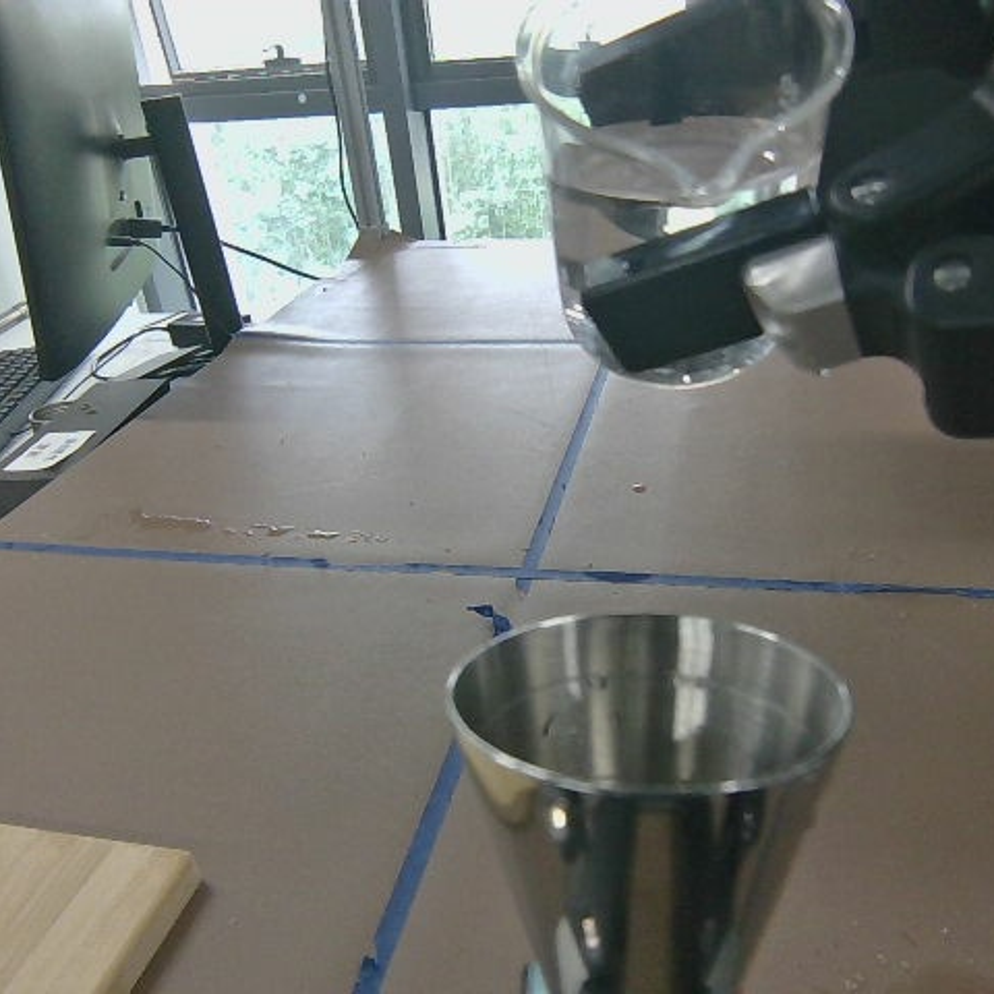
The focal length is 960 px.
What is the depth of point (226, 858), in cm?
41.2
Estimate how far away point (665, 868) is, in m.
0.174
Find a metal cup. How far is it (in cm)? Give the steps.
Pixel: (694, 823)
Endpoints: (487, 804), (812, 804)
Size in pixels = 812 - 487 = 325 px
True size ≈ 6.2 cm
Distance from the camera = focal length × true size / size in pixels = 960 × 6.2 / 325 = 18.3 cm
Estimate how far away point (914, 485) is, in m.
0.649
